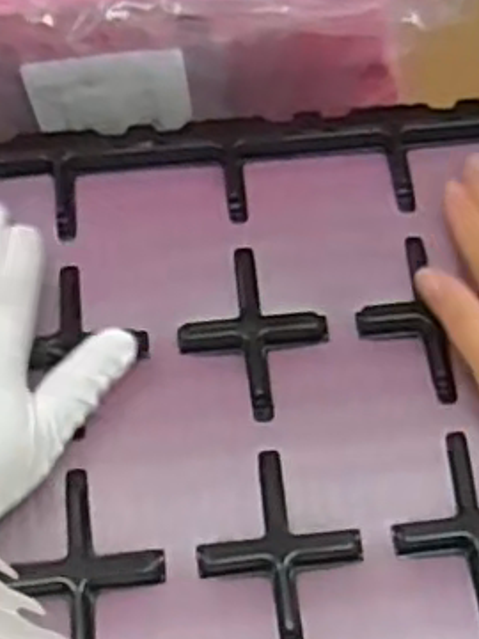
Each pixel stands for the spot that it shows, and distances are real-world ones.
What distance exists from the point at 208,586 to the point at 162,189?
202 millimetres

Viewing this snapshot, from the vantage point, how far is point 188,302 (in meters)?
0.471

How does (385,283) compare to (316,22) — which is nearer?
(385,283)

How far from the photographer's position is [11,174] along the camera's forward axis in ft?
1.648

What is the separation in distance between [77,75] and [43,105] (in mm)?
25

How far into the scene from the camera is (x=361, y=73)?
543 mm

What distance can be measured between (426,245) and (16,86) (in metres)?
0.226

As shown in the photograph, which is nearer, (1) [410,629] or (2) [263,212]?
(1) [410,629]

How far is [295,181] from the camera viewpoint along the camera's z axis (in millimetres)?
507

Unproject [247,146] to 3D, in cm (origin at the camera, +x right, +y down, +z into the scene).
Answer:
(0.5, -8.4, 51.2)

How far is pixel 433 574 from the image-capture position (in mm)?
399

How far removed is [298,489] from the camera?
16.51 inches

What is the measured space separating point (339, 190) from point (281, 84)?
7.6 centimetres

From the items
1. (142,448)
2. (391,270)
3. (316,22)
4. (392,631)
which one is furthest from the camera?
(316,22)

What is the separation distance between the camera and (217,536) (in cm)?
41.0

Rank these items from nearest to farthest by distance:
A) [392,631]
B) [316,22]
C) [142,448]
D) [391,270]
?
[392,631] → [142,448] → [391,270] → [316,22]

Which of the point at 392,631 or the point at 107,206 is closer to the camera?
the point at 392,631

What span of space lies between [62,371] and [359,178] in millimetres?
184

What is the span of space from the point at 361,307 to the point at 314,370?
0.039 m

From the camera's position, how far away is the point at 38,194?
0.497m

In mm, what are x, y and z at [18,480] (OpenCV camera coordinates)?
(-86, 63, 389)

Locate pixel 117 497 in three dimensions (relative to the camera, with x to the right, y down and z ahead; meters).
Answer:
(-0.051, 0.075, 0.420)

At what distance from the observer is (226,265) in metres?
0.480
